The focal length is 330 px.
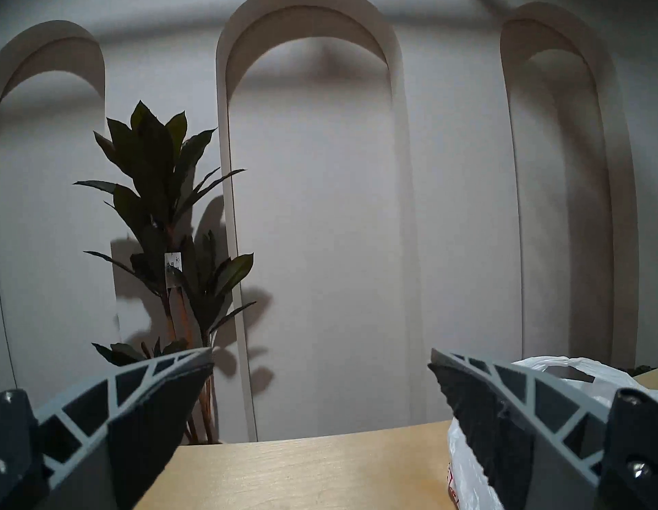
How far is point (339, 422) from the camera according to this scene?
5.302 feet

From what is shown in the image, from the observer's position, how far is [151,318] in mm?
1335

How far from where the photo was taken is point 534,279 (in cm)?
169.0

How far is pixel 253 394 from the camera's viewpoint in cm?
158.1

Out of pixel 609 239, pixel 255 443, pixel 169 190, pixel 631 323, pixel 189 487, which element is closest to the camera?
pixel 189 487

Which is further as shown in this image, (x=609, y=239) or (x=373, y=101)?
(x=609, y=239)

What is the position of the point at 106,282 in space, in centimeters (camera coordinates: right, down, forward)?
(-104.9, 12.8, 147.2)

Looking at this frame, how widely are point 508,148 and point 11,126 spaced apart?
247.8 centimetres

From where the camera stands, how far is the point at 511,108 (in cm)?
165.4

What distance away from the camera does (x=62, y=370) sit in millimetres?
1471

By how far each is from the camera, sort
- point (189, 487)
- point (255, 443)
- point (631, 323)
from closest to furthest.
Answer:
point (189, 487), point (255, 443), point (631, 323)

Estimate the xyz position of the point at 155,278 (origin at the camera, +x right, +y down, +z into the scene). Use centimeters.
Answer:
(-62.5, 8.4, 115.5)

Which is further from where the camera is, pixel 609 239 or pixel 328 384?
pixel 609 239

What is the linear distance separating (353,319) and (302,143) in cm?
87.8

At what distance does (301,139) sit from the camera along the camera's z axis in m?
1.551

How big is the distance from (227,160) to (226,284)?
0.577 metres

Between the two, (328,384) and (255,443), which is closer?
(255,443)

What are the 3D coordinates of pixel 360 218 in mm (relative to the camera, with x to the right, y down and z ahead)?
(150, -179, 1587)

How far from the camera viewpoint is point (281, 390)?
62.58 inches

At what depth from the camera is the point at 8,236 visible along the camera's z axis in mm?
1422

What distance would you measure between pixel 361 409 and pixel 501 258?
99.5cm

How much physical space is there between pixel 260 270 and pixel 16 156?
4.579 ft

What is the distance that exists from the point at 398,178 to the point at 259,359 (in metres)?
1.104
